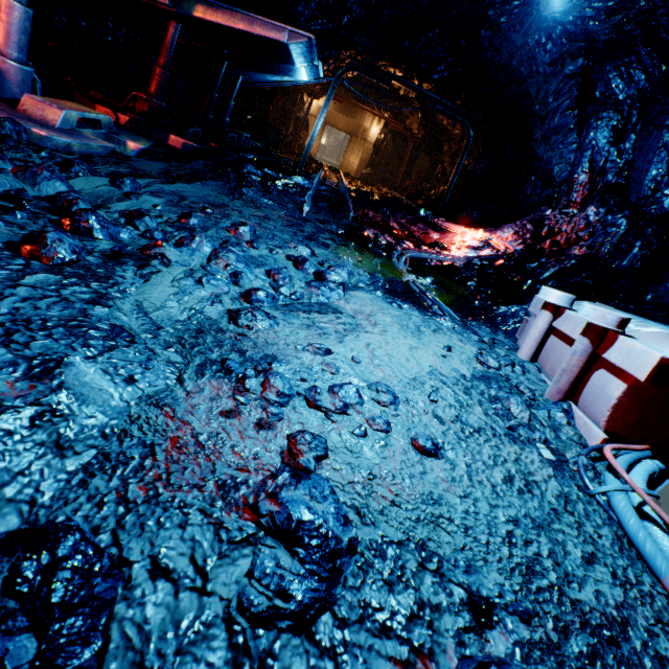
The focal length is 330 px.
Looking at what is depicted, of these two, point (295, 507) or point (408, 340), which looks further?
point (408, 340)

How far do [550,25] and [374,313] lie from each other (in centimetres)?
786

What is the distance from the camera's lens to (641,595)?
1.13 meters

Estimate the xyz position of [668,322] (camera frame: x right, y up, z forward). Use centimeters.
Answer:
(391, 14, 391)

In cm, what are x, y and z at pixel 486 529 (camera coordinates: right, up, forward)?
(52, -66, 113)

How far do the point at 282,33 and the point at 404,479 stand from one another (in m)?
6.00

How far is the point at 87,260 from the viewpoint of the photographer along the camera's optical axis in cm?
162

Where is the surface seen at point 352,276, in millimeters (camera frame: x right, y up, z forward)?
(179, 569, 3279)

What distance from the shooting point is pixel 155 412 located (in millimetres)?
1070

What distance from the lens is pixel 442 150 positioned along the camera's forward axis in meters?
15.7

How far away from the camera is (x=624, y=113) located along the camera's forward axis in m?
6.01

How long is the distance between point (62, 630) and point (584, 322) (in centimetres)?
295

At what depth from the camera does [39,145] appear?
2760mm

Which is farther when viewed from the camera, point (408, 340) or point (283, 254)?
point (283, 254)

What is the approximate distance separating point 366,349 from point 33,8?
8.72 meters

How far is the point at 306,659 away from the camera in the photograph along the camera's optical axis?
2.24ft

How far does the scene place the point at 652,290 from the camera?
4.61 m

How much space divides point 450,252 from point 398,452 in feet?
19.4

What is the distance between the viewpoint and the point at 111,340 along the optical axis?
1221 millimetres

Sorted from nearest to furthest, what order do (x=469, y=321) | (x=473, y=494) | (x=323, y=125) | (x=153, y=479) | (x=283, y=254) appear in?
(x=153, y=479) < (x=473, y=494) < (x=283, y=254) < (x=469, y=321) < (x=323, y=125)

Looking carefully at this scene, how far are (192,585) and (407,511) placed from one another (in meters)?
0.65

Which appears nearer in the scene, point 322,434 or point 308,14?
point 322,434

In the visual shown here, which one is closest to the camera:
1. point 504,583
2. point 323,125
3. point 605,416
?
point 504,583
